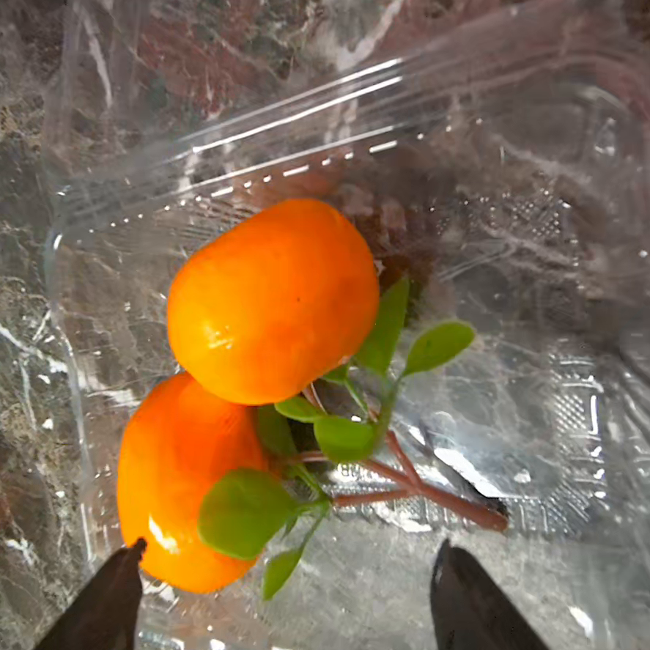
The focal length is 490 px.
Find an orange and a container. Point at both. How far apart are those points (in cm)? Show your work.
Orange: pixel (273, 298), depth ≈ 11.8 cm
Container: pixel (493, 145), depth ≈ 14.6 cm
Difference across the image ≈ 7.7 cm
Depth difference = 14.6 - 11.8 = 2.8 cm
Straight-line distance = √(difference across the image² + depth difference²) = √(7.7² + 2.8²) = 8.2 cm
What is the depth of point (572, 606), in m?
0.146
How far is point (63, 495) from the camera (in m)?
0.262
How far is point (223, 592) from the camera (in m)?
0.212
